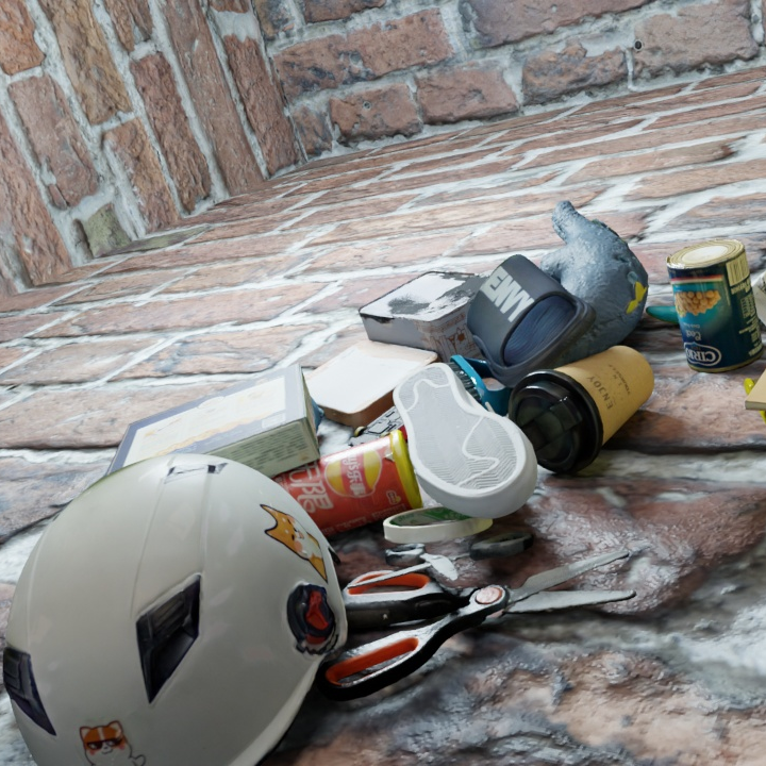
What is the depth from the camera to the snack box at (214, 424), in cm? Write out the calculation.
Edges: (109, 471), (311, 398)
Real size parallel to the image plane ~ 19.5 cm
Size in the image = sqrt((311 - 109)**2 + (471 - 398)**2) = 215 px
Focal length ~ 980 px
Depth = focal length * real size / size in the image = 980 * 19.5 / 215 = 88.9 cm
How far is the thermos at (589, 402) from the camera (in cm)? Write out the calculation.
Edges: (529, 440), (648, 362)
Real size parallel to the image plane ~ 12.5 cm
Size in the image = sqrt((648 - 529)**2 + (440 - 362)**2) = 142 px
Depth = focal length * real size / size in the image = 980 * 12.5 / 142 = 86.3 cm
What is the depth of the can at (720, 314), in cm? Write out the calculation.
Edges: (703, 242), (727, 371)
Real size parallel to the image plane ~ 12.7 cm
Size in the image = sqrt((727 - 703)**2 + (371 - 242)**2) = 131 px
Depth = focal length * real size / size in the image = 980 * 12.7 / 131 = 95.0 cm
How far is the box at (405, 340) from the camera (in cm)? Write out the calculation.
Edges: (307, 383), (483, 278)
Real size parallel to the image plane ~ 24.5 cm
Size in the image = sqrt((483 - 307)**2 + (383 - 278)**2) = 205 px
Depth = focal length * real size / size in the image = 980 * 24.5 / 205 = 117.1 cm
